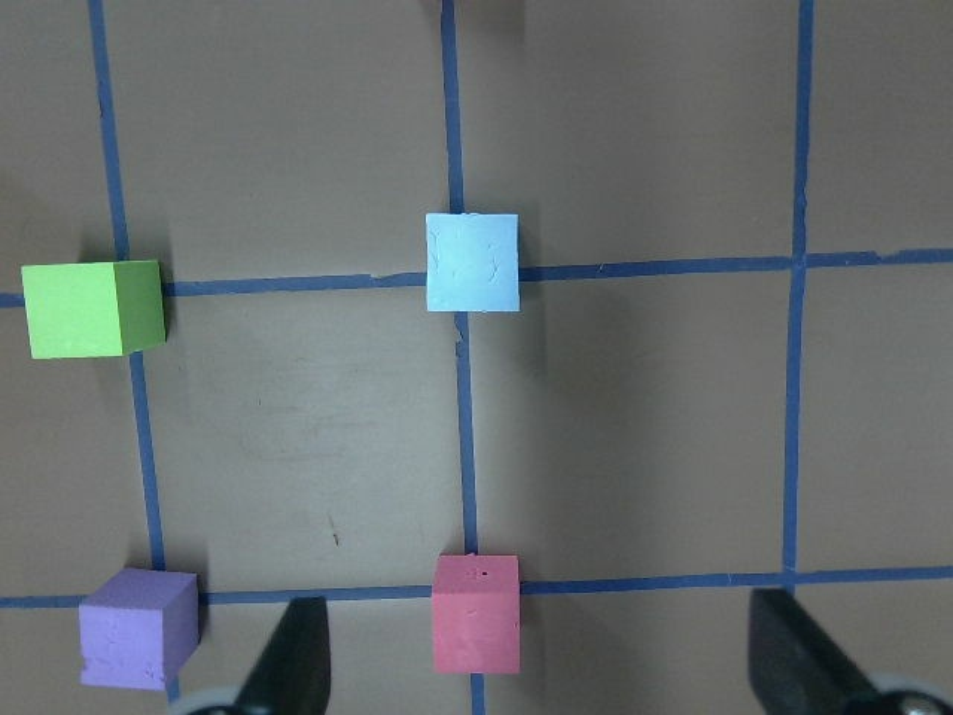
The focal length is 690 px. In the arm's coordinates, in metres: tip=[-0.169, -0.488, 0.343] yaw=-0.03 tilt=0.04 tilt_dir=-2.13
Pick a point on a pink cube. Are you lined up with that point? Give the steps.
Pink cube: pixel (474, 587)
Where the gripper would land: (508, 369)
Error right in the picture ≈ -0.026 m
Error up in the picture ≈ -0.151 m
Picture right, in the arm's axes = (cos(yaw), sin(yaw)) = (cos(-0.03), sin(-0.03)) = (1.000, -0.030)
Picture up, in the arm's axes = (-sin(yaw), cos(yaw)) = (0.030, 1.000)
Move = error right × picture right + error up × picture up = -0.026 × (1.000, -0.030) + (-0.151) × (0.030, 1.000) = (-0.031, -0.150) m
Target = tip + move = (-0.169, -0.488) + (-0.031, -0.150) = (-0.200, -0.638) m
Distance to move = √((-0.031)² + (-0.150)²) = 0.153 m
Lined up (within 0.02 m)? 0.153 ≥ 0.02, so no
